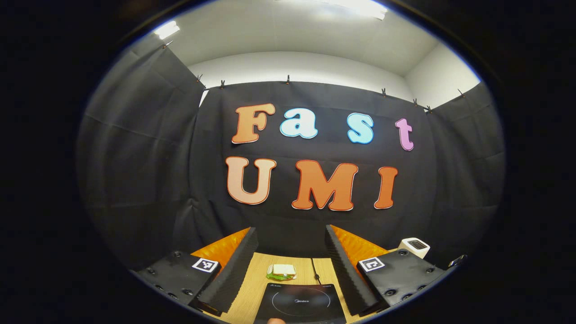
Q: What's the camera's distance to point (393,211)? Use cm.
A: 69.1
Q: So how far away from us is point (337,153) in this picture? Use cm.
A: 74.6
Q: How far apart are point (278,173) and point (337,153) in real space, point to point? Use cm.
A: 34.4
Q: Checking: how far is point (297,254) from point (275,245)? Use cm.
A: 15.4
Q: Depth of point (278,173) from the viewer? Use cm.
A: 76.5
